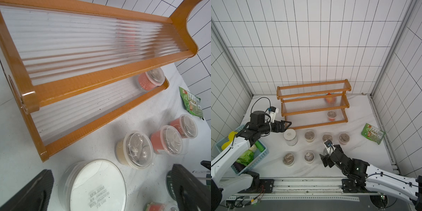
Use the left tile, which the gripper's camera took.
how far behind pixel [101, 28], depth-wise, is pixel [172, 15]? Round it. 0.15 meters
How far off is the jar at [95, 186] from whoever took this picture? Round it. 0.16 meters
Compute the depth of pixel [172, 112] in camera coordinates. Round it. 0.48 meters
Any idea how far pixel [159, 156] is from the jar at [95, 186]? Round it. 0.27 meters
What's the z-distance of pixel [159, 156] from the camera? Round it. 0.36 meters
